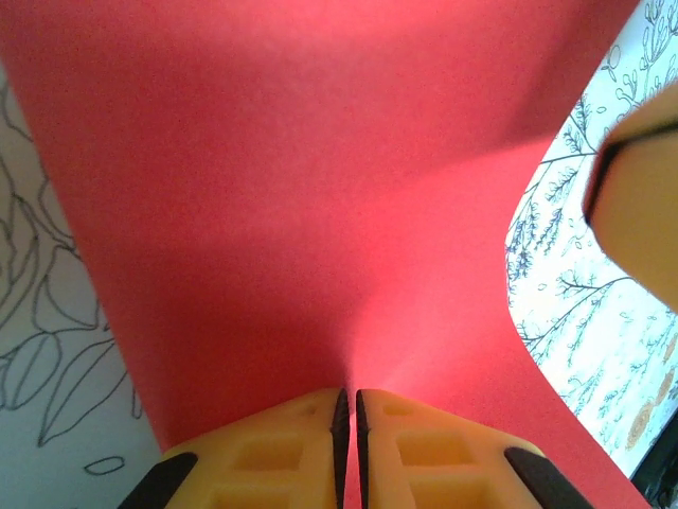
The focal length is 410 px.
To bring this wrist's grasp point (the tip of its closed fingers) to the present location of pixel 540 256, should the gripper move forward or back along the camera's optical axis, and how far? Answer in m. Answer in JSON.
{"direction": "forward", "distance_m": 0.039}

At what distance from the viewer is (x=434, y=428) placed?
70 mm

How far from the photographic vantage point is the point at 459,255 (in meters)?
0.107

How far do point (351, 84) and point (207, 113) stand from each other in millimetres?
27

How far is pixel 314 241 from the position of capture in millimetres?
78

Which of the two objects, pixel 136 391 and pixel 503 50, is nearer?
pixel 136 391

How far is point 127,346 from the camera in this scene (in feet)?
0.206

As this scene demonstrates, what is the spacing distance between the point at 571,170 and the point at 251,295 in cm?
11.1

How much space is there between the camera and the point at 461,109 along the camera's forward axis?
3.65 inches

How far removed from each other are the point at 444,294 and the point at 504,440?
0.152ft

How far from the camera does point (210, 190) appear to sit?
0.211 feet

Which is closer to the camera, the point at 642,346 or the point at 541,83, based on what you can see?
the point at 541,83

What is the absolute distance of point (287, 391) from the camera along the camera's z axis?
8.4 centimetres

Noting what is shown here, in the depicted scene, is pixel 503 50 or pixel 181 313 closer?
pixel 181 313

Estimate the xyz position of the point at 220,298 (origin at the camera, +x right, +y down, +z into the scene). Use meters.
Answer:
(-0.021, 0.007, 0.070)

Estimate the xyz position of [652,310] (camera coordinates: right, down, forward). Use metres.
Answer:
(0.169, 0.030, 0.223)

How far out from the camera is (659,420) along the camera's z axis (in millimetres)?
307

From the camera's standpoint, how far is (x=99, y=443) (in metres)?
0.064

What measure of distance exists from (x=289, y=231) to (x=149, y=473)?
4.3 cm

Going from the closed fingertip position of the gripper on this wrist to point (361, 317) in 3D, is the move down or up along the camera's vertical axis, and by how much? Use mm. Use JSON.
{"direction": "up", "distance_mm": 21}

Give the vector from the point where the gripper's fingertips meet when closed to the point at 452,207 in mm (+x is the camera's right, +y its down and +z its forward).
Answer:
(25, -46, 6)

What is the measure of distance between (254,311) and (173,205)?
0.078 ft

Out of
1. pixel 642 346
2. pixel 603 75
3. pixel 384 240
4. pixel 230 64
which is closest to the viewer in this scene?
pixel 230 64

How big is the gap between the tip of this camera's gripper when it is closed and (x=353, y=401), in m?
0.002

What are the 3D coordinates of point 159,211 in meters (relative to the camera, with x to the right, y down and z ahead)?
(-0.027, -0.006, 0.061)

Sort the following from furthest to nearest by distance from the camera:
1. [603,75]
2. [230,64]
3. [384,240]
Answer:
[603,75] → [384,240] → [230,64]

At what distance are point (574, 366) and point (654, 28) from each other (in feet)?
0.427
